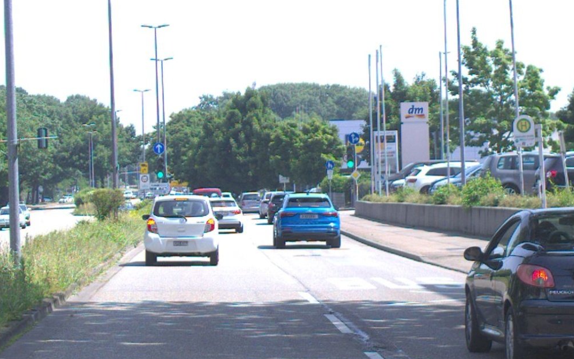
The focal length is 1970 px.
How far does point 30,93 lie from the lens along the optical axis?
101 feet

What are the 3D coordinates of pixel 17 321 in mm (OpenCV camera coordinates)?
(-2786, 1455, 20319)

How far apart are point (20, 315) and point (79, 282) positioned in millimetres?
7876

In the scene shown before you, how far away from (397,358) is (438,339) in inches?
88.3

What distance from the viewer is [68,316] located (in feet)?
79.4

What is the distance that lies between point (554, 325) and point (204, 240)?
88.1 ft

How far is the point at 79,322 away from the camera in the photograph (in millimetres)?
23010

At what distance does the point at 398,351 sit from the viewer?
62.3ft

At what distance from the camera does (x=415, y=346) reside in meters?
19.6

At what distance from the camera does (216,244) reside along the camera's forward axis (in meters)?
42.0

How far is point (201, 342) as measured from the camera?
65.8ft

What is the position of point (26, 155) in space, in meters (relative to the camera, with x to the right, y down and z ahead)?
(-4.07, -0.38, 30.73)

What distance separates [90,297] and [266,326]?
22.0 ft

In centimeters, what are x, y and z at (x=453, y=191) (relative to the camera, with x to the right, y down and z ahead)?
(576, 42, 6854)

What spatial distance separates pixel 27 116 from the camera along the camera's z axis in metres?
30.7

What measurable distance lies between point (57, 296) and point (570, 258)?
10.9 metres

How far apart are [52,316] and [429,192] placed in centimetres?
5615

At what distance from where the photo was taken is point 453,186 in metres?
75.8
